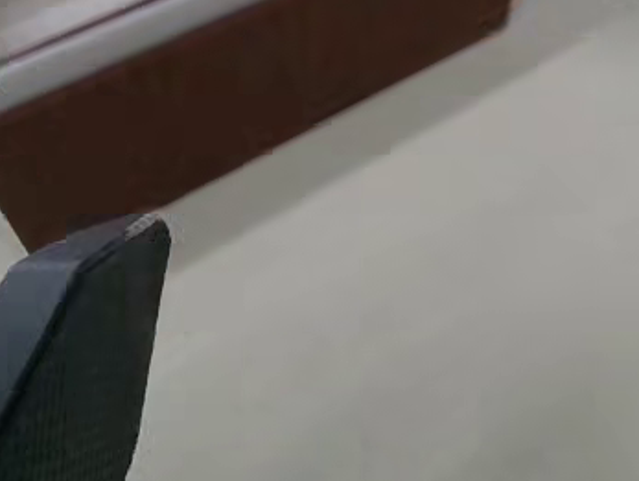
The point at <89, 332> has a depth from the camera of 7 centimeters.
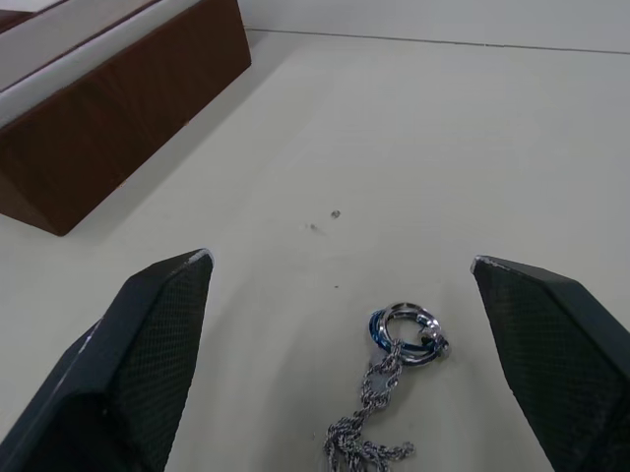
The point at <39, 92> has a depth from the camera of 15 centimeters.
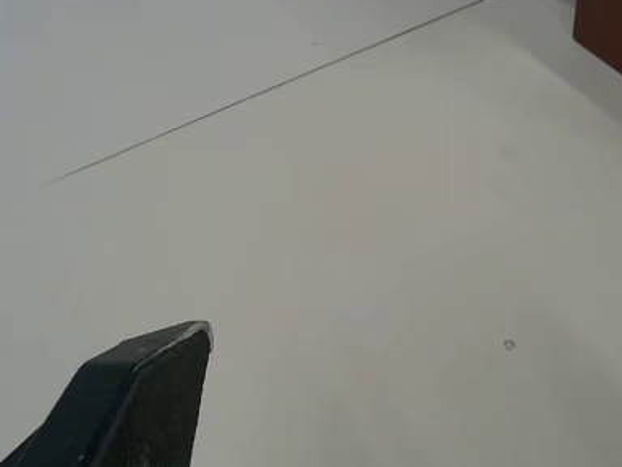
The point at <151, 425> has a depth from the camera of 8 centimeters.
